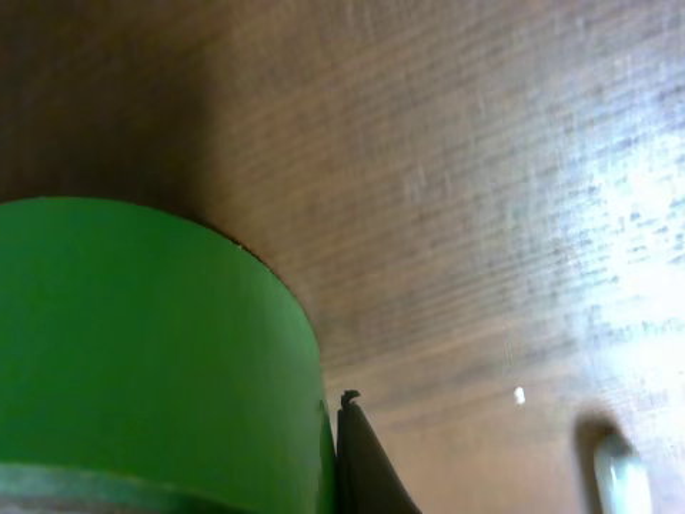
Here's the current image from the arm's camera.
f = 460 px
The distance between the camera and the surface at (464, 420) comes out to 11 cm.
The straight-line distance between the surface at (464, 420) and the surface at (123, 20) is 11 cm.
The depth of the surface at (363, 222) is 8 cm.
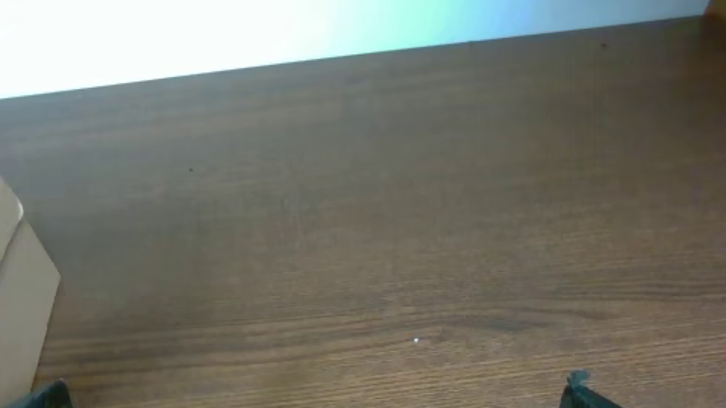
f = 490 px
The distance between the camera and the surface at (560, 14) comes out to 63 cm.
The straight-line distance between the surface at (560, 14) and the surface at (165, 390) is 61 cm.
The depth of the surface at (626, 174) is 40 cm.
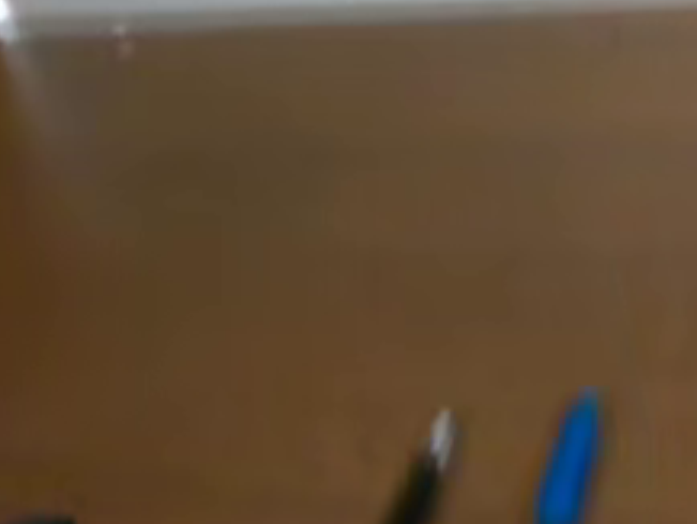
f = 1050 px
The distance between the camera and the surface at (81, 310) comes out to 47 cm.
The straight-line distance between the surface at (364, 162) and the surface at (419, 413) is 18 cm.
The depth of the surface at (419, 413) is 37 cm.
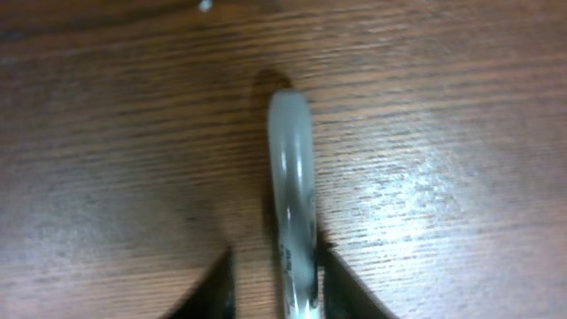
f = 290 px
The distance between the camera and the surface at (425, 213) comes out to 9 cm.
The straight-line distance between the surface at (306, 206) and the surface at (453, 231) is 5 cm.
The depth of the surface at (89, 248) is 9 cm.
